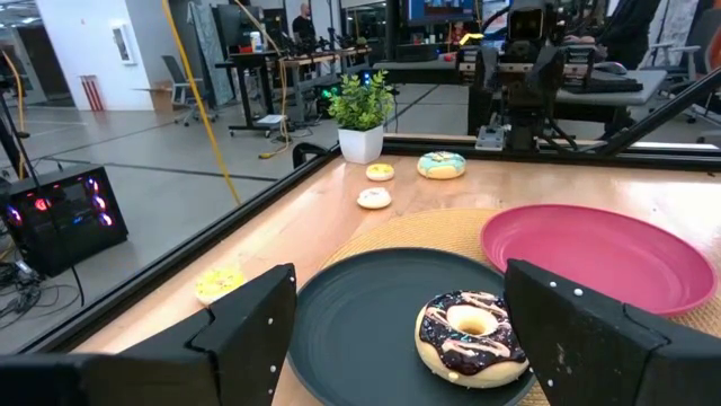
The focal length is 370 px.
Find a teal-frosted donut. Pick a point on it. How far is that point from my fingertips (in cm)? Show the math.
Where the fingertips would meet: pixel (397, 270), depth ≈ 11.0 cm
Teal-frosted donut: pixel (441, 165), depth ≈ 62.6 cm
Ahead = object depth − fingertip depth = 62.6 − 11.0 = 51.6 cm
Right of the fingertips ≈ 12.3 cm
Down from the fingertips ≈ -9.0 cm
Distance = √(ahead² + right² + down²) = √(51.6² + 12.3² + (-9.0)²) = 53.8 cm
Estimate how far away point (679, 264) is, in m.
0.34
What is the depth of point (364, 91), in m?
0.67
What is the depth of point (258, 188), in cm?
301.7
